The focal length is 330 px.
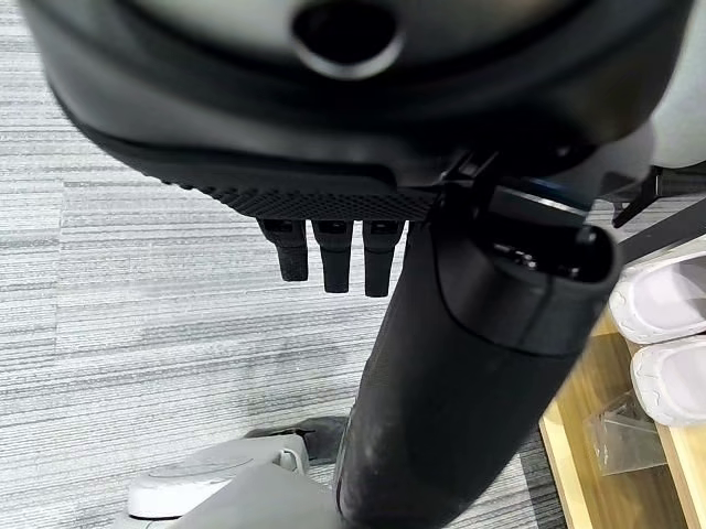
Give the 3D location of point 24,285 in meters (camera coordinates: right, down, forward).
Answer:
(-0.510, 0.014, 0.490)

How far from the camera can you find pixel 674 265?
0.33m

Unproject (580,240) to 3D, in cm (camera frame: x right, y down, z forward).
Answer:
(3.8, -0.6, 6.0)

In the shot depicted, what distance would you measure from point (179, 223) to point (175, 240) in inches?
1.21

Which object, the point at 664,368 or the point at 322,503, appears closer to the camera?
the point at 322,503

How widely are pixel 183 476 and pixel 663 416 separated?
435mm

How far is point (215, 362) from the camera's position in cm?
51.5

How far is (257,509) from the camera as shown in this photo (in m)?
0.16

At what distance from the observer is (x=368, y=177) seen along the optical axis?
0.06 metres

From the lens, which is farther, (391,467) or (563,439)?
(563,439)

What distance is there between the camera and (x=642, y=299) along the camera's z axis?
1.105 ft

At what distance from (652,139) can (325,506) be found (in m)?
0.18

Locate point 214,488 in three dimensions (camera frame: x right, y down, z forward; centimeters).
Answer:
(-9.1, 12.5, 19.7)

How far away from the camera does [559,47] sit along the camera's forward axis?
0.135 feet

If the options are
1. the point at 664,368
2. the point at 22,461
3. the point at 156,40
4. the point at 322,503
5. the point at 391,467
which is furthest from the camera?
the point at 22,461

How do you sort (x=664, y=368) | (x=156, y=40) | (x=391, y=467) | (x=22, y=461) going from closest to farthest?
1. (x=156, y=40)
2. (x=391, y=467)
3. (x=664, y=368)
4. (x=22, y=461)

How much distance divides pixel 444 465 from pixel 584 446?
56.0 cm

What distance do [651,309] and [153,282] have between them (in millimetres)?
647

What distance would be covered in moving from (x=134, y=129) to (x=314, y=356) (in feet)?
1.70

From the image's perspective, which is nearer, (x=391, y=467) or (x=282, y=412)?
(x=391, y=467)

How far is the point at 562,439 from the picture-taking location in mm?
510

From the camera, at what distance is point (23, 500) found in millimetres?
438

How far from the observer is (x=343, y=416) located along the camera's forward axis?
53.2cm
